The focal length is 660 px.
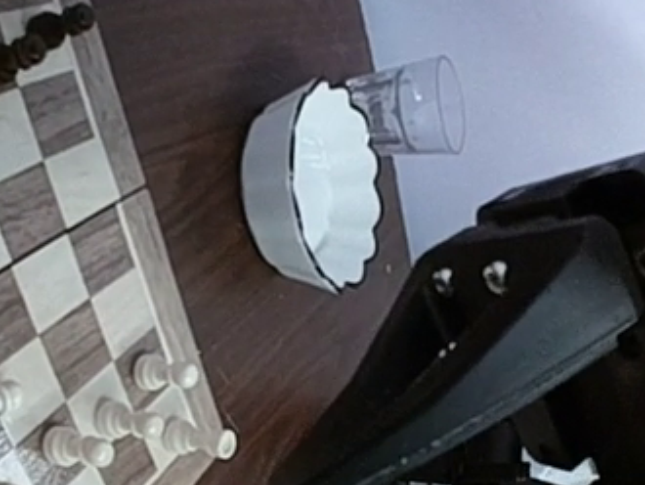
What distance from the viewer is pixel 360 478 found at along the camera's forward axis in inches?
4.53

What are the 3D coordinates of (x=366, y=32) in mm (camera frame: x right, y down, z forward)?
(44, -203, 615)

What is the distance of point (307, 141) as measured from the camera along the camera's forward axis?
45.4cm

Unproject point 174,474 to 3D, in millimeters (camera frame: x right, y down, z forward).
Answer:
(-69, 109, 292)

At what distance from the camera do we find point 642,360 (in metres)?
0.125

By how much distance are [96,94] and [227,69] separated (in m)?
0.147

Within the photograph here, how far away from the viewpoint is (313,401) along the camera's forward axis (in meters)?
0.478

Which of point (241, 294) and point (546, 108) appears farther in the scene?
point (546, 108)

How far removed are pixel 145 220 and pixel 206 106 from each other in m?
0.115

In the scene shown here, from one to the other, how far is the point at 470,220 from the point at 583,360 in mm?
585

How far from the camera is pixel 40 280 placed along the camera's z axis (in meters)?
0.228

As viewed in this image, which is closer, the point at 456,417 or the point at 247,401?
the point at 456,417

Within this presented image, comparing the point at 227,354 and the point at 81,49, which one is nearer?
the point at 81,49

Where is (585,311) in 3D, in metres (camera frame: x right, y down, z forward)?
(0.049, 0.012, 0.116)

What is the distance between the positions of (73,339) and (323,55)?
1.168 ft

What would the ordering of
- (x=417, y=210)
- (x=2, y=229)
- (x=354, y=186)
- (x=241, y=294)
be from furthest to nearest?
(x=417, y=210) → (x=354, y=186) → (x=241, y=294) → (x=2, y=229)

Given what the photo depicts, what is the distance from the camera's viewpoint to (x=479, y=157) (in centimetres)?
66.5

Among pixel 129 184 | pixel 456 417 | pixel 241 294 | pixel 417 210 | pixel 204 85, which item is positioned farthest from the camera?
pixel 417 210

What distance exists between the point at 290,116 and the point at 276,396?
18.2cm

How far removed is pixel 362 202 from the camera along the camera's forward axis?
1.602ft

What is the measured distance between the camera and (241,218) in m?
0.403

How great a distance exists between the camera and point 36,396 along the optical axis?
0.729 feet

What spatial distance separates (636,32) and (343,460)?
59.1 centimetres
